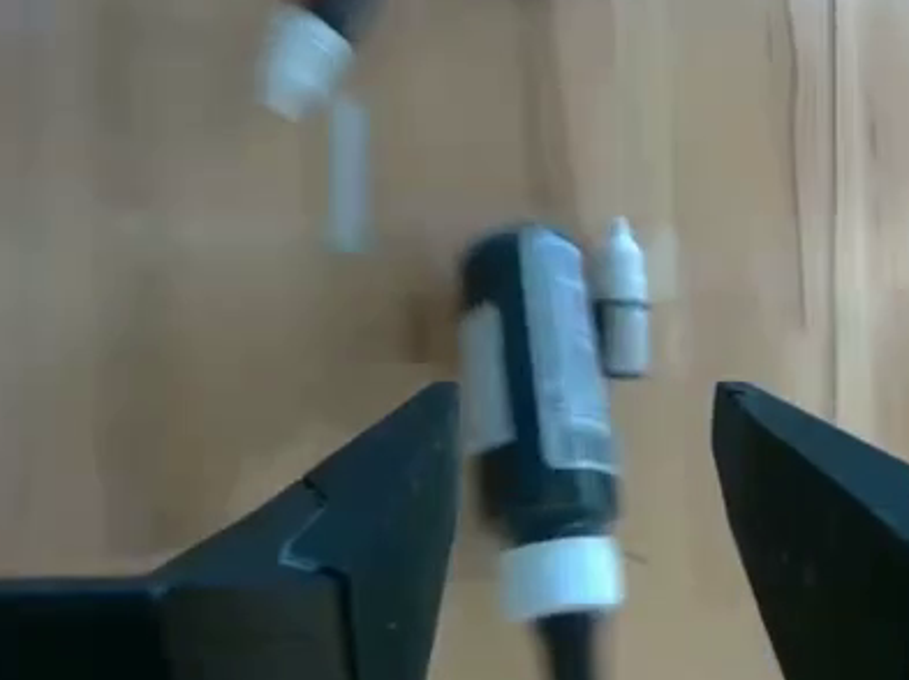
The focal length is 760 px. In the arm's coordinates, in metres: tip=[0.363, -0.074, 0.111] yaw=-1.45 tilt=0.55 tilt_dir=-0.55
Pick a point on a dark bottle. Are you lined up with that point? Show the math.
Dark bottle: pixel (542, 419)
Where the gripper would land: (422, 382)
Gap right in the image ≈ 0.015 m
Gap up in the image ≈ -0.006 m
Image right, in the arm's axes = (cos(yaw), sin(yaw)) = (cos(-1.45), sin(-1.45)) = (0.121, -0.993)
Image up, in the arm's axes = (-sin(yaw), cos(yaw)) = (0.993, 0.121)
Move = gap right × image right + gap up × image up = 0.015 × (0.121, -0.993) + (-0.006) × (0.993, 0.121) = (-0.004, -0.016) m
Target = tip + move = (0.363, -0.074) + (-0.004, -0.016) = (0.359, -0.090) m
Distance to move = √((-0.004)² + (-0.016)²) = 0.016 m
Lined up (within 0.02 m)? 0.016 < 0.02, so yes
